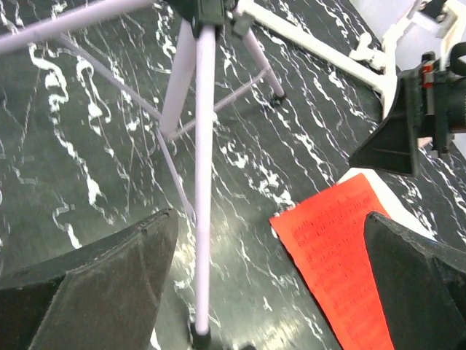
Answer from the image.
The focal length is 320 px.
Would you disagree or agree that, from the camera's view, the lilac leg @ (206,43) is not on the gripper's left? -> Disagree
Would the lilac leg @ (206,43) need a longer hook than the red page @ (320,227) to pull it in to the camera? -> No
